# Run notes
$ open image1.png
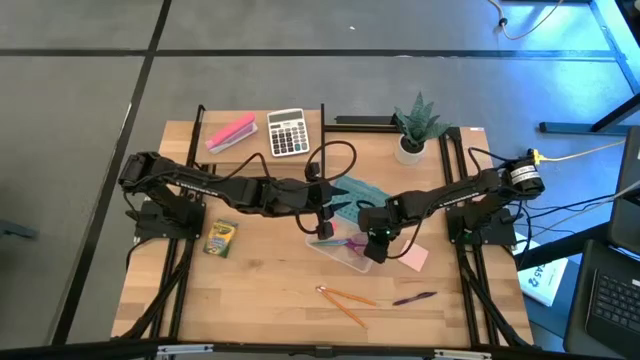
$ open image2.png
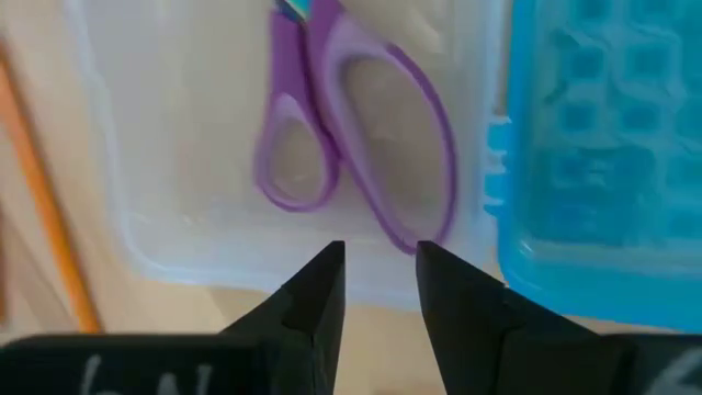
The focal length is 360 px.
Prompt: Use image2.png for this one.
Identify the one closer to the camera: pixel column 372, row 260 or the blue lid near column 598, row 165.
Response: the blue lid near column 598, row 165

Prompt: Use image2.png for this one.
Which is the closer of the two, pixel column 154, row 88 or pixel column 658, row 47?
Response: pixel column 658, row 47

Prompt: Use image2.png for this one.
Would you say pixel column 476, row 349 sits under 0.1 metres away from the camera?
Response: yes

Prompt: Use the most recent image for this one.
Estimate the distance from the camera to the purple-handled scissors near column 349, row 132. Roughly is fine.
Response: 0.14 metres

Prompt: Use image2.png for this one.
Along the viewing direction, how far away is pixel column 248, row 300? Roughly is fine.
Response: 0.17 metres

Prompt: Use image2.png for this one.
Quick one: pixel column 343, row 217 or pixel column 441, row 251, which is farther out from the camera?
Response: pixel column 343, row 217

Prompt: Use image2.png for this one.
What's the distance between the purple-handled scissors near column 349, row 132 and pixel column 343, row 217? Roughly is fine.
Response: 0.04 metres

